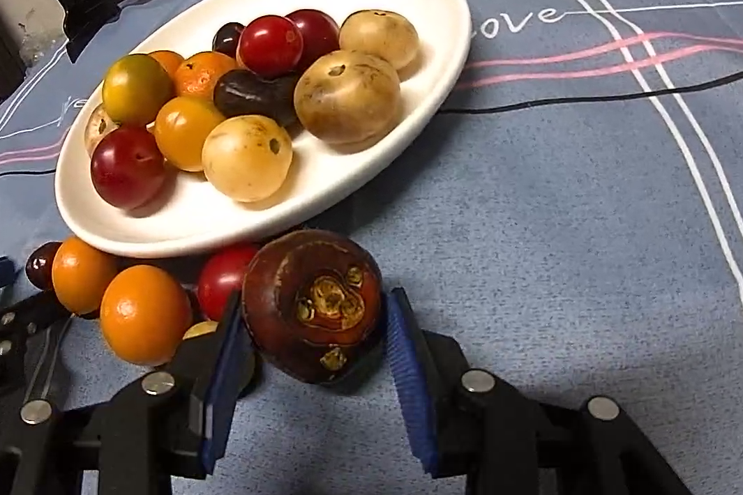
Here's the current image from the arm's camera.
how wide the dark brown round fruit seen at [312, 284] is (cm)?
roughly 3.7 centimetres
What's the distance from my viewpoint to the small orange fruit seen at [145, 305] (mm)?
roughly 143 millimetres
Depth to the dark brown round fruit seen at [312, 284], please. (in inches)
roughly 4.4 inches
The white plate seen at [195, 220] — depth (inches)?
roughly 7.6 inches
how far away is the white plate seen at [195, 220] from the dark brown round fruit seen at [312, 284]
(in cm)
roughly 10.1 centimetres
